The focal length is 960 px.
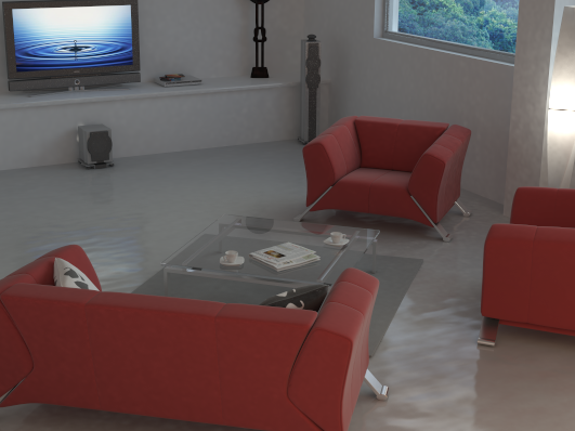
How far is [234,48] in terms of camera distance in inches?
423

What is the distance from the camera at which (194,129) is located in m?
10.1

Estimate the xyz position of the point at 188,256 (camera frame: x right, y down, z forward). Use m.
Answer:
(-0.63, 0.26, 6.13)

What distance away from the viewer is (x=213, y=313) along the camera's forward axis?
162 inches

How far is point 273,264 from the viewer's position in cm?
591

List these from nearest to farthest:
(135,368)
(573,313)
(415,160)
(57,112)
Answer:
(135,368)
(573,313)
(415,160)
(57,112)

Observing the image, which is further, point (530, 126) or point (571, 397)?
point (530, 126)

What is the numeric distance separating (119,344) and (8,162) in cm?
552

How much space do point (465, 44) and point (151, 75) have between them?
351 centimetres

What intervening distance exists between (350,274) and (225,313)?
834 millimetres

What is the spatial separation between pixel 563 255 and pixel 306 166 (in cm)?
274

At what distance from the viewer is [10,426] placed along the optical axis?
4650mm

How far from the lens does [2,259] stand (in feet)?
22.6

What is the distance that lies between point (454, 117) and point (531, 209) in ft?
8.80

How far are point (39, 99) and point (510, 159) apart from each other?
4566 millimetres

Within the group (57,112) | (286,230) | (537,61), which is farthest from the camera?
(57,112)

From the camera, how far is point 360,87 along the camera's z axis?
10154 millimetres

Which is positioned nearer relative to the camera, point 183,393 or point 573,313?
point 183,393

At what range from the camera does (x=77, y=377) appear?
4.41 metres

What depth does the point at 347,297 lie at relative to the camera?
4406mm

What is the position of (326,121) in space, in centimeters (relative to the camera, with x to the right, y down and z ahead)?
(44, -106, 1086)

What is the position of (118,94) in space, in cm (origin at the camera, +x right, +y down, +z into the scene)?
(-170, -121, 964)

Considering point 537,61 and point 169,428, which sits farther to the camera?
point 537,61
